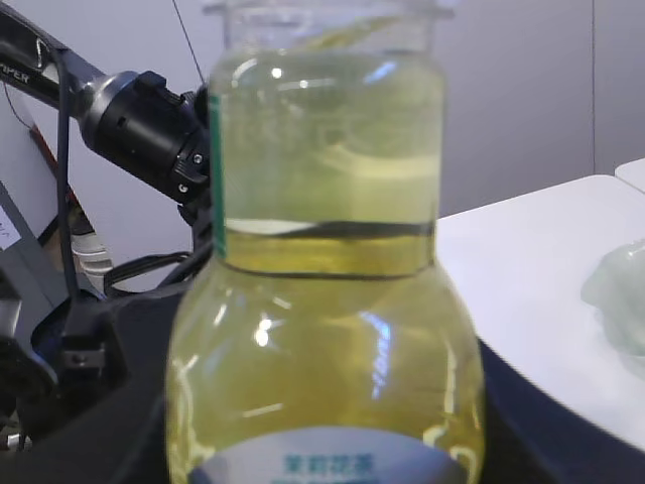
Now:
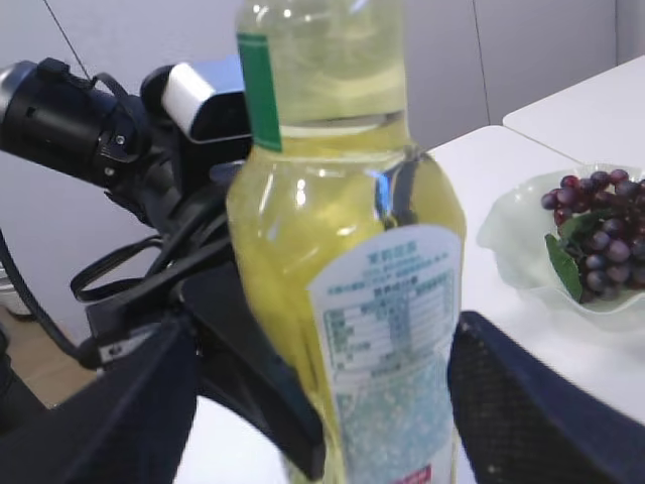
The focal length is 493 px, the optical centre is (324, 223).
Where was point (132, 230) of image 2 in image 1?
hidden
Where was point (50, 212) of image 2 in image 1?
[152, 206]
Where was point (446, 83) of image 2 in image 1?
[553, 126]
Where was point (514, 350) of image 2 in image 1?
on the gripper
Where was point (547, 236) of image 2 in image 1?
out of view
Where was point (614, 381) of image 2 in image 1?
out of view
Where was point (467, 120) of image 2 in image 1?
[570, 166]
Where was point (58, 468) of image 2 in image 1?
on the gripper
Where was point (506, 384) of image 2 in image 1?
on the gripper
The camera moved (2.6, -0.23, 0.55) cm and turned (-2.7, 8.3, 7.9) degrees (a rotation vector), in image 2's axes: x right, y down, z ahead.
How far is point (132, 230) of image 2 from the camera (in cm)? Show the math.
In image 1: hidden, so can't triangulate
Estimated depth ≈ 119.0 cm
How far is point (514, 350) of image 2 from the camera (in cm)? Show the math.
In image 1: it moves with the camera, so can't triangulate
Estimated depth ≈ 9.7 cm
